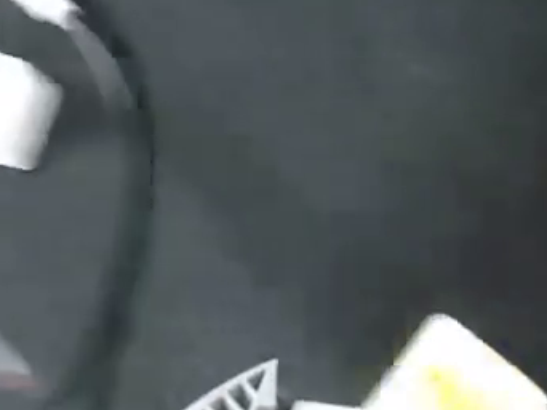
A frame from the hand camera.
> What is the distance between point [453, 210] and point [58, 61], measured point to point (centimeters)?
It's about 13.5 centimeters.
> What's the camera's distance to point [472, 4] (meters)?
That's 0.211 meters.
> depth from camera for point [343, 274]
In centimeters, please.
19.5 centimeters.
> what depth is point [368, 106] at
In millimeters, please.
Approximately 209 millimeters.
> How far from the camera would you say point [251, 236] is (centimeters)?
Its depth is about 20.6 centimeters.
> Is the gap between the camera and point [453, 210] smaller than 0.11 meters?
Nope
